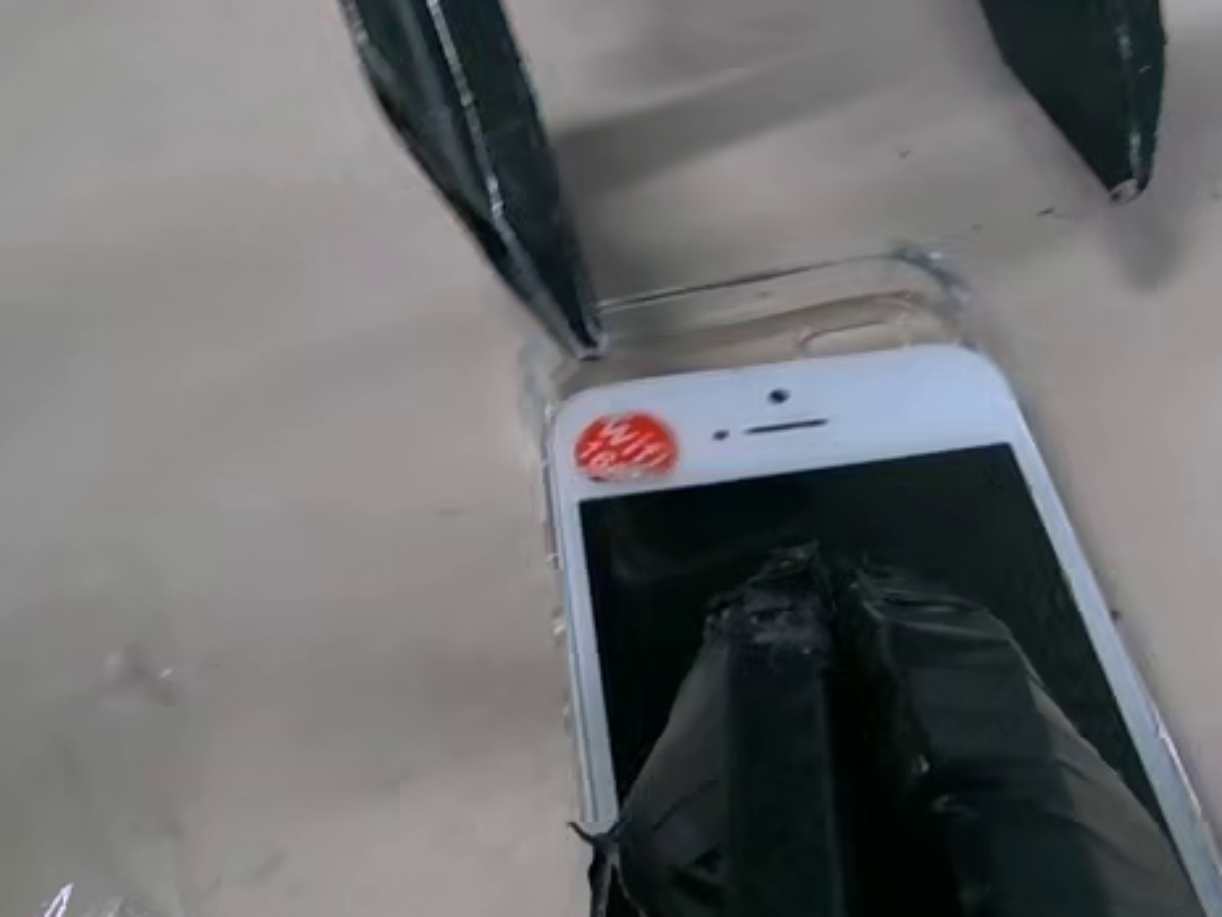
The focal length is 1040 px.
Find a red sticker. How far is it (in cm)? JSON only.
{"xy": [622, 446], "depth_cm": 12.6}
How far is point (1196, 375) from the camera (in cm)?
14.2
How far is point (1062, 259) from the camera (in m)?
0.15
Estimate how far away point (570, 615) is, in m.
0.12
